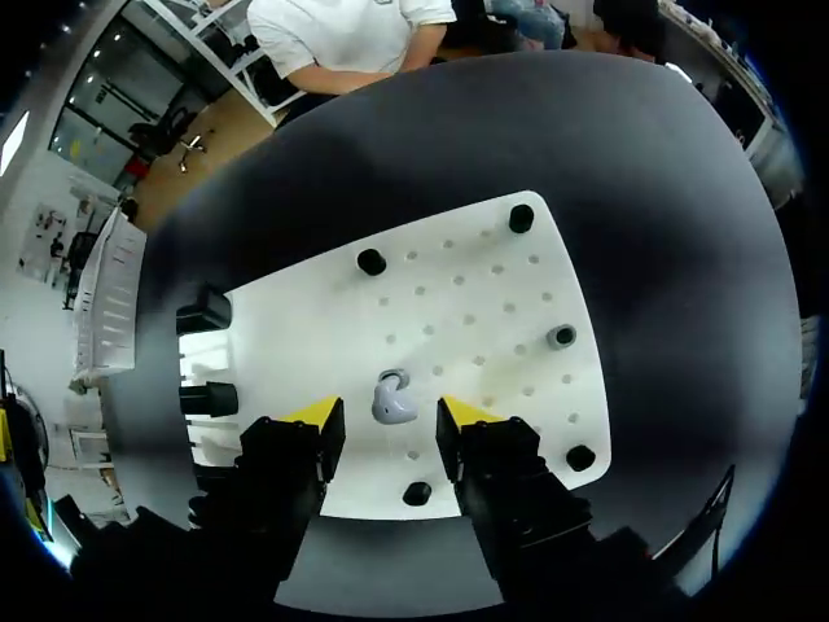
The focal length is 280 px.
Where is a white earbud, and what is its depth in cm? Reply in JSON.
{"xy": [391, 398], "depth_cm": 9.8}
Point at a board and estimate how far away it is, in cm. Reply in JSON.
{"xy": [452, 298], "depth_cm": 13.1}
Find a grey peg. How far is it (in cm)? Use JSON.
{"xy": [561, 337], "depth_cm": 10.5}
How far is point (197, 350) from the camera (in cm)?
17.8
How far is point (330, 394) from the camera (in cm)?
13.8
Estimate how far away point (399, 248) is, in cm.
14.5
